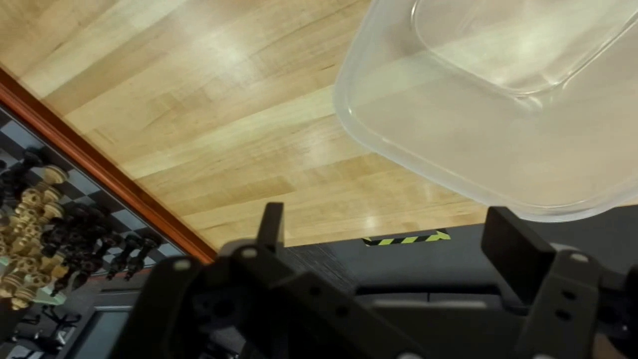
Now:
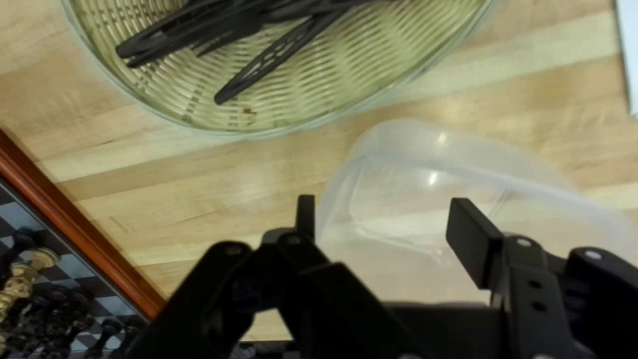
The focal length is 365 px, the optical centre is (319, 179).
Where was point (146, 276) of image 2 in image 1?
[146, 189]
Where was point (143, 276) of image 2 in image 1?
[144, 189]
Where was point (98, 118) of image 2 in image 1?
[40, 20]
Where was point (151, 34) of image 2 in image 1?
out of view
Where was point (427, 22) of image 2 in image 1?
out of view
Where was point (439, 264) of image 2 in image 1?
[404, 138]
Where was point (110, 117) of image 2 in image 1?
[49, 17]
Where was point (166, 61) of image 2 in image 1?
out of view
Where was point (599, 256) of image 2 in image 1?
on the gripper
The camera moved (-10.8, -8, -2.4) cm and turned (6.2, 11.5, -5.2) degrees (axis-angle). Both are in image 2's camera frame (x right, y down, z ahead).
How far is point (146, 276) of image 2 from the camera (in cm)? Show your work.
In image 1: (146, 189)
Lens distortion: small
With the camera's turn undone = (146, 189) rotated by (-6.2, -11.5, 5.2) degrees = (42, 211)
Parallax in x = 42 - 146 = -104 px
Pixels from centre = 42 - 319 = -277 px
Depth = (focal length × move right - pixels from centre × move ahead) / parallax = (365 × (-10.8) - (-277) × (-2.4)) / (-104) = (-3942 - 664.8) / (-104) = -4606.8 / (-104) = 44.3 cm
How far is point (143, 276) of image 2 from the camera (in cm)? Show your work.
In image 1: (144, 189)
Lens distortion: small
With the camera's turn undone = (144, 189) rotated by (-6.2, -11.5, 5.2) degrees = (39, 211)
Parallax in x = 39 - 143 = -104 px
Pixels from centre = 39 - 319 = -280 px
Depth = (focal length × move right - pixels from centre × move ahead) / parallax = (365 × (-10.8) - (-280) × (-2.4)) / (-104) = (-3942 - 672) / (-104) = -4614 / (-104) = 44.4 cm
